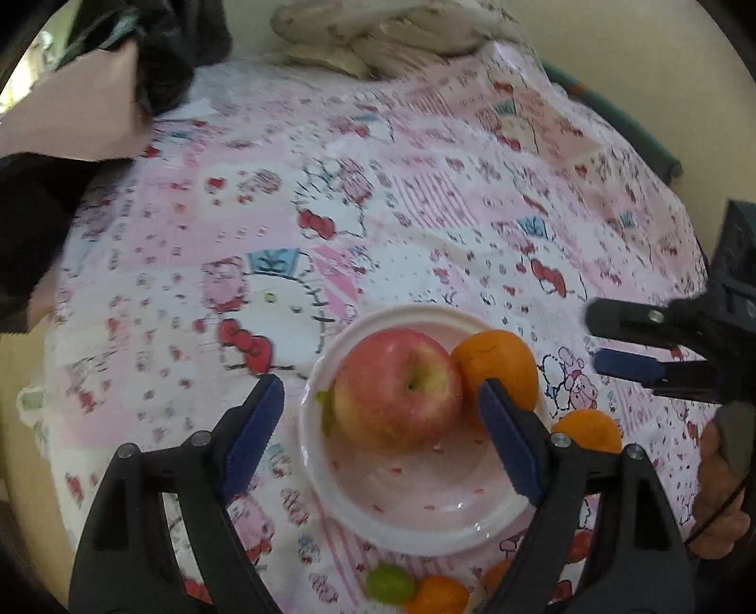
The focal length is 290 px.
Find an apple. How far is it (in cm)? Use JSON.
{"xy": [399, 385], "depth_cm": 16.1}
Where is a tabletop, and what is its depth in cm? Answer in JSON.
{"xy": [425, 198], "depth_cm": 35.3}
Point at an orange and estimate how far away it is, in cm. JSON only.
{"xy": [496, 366], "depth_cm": 18.1}
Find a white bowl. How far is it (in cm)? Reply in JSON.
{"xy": [416, 519], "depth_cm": 16.6}
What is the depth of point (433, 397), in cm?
16.3
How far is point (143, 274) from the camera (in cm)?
21.5
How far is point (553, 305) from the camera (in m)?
0.292
